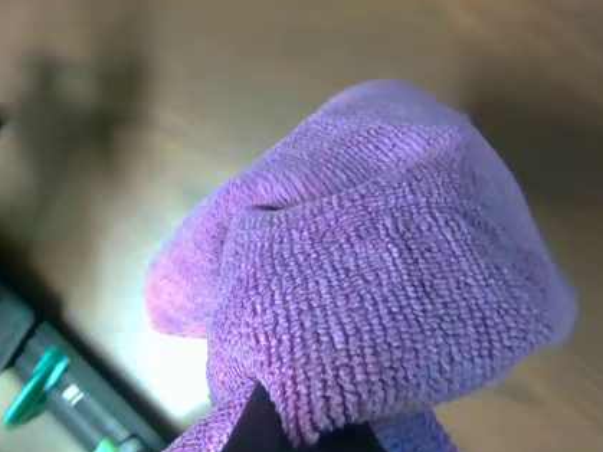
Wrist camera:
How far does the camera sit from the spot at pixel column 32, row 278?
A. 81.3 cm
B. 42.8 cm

B. 42.8 cm

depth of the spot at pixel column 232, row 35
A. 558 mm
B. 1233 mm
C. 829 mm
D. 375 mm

D. 375 mm

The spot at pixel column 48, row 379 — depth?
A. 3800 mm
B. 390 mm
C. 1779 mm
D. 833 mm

B. 390 mm

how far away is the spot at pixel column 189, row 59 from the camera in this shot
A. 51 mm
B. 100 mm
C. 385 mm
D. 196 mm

C. 385 mm

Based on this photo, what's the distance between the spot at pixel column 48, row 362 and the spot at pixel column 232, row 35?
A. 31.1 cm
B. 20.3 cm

A. 31.1 cm

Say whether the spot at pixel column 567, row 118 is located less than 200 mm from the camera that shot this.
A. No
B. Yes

A. No

